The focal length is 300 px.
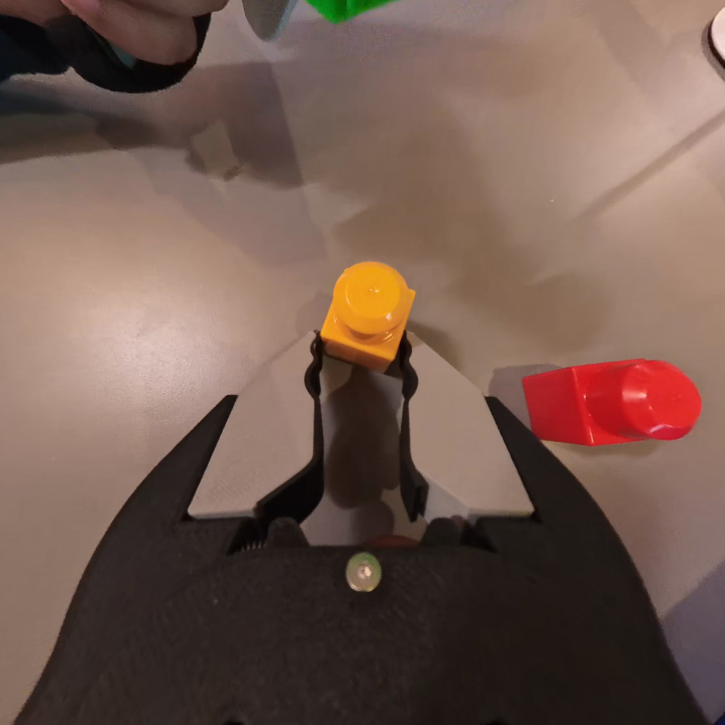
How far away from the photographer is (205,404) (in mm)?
151

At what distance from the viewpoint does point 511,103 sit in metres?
0.19

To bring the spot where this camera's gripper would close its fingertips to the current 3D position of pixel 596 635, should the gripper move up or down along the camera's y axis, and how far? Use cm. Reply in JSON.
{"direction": "down", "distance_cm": 5.3}

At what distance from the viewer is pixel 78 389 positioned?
150 millimetres

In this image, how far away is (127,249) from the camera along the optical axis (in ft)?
0.54

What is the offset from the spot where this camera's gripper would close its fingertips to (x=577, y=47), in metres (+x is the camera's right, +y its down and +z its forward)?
(0.138, -0.187, 0.042)

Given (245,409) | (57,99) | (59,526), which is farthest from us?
(57,99)

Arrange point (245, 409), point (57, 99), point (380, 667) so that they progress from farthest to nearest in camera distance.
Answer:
1. point (57, 99)
2. point (245, 409)
3. point (380, 667)

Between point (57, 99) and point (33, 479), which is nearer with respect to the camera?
point (33, 479)

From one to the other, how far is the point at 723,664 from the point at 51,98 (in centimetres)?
45.2

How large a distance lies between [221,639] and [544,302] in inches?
7.30

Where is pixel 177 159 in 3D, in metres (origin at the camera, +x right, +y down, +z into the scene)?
(-0.105, -0.116, 0.173)

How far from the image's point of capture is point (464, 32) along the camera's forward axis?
194mm

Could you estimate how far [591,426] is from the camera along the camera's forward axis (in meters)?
0.12

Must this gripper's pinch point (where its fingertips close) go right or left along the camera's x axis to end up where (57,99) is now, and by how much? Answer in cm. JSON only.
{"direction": "left", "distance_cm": 17.7}

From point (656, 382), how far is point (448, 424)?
7.6 cm

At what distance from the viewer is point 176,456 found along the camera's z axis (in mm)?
73

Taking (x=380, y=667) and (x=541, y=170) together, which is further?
(x=541, y=170)

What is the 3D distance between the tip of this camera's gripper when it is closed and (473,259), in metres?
0.08

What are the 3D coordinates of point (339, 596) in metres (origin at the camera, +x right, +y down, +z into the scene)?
(-0.004, 0.036, 0.047)

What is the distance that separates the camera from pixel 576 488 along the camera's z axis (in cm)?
6.7

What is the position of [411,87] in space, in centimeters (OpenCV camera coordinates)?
(3.0, -16.8, 18.6)

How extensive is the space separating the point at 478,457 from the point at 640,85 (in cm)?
27.2

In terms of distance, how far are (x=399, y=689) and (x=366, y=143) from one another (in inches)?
8.69

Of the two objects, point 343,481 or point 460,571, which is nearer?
point 460,571

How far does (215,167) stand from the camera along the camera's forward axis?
17.3 centimetres
